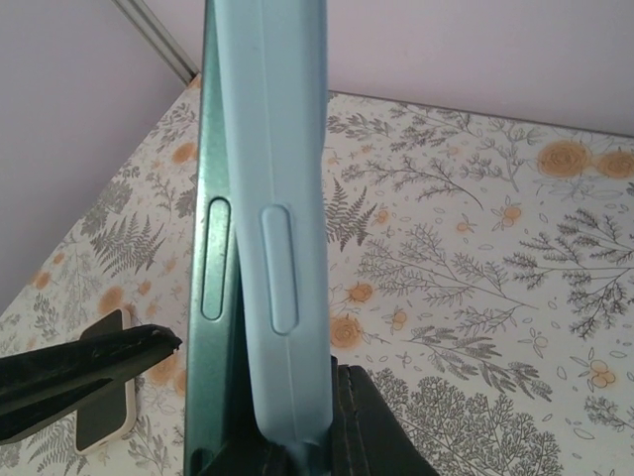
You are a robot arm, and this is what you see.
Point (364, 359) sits 357 millimeters from the camera.
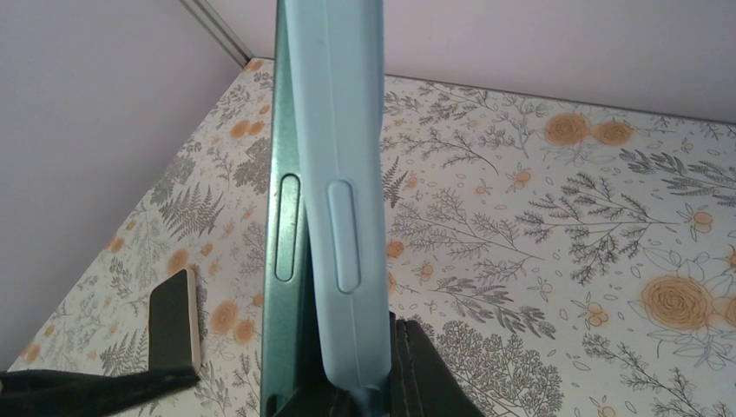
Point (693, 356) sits 250 millimeters from the camera.
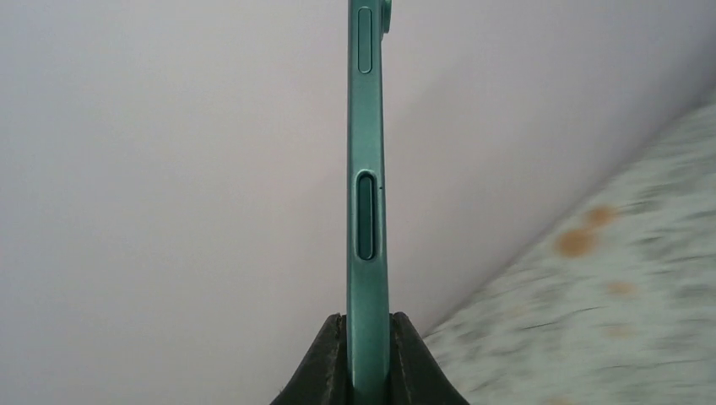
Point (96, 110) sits 258 millimeters from the camera.
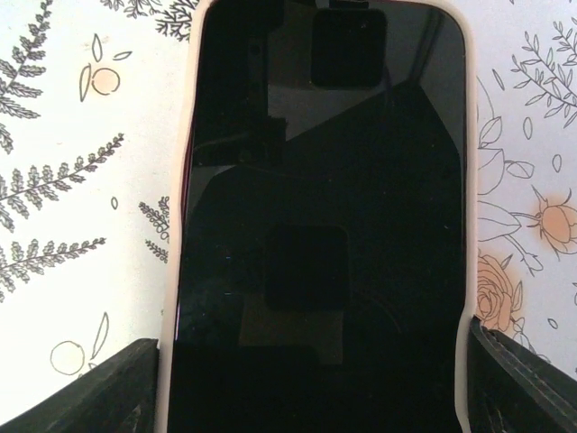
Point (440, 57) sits 102 millimeters from the camera.
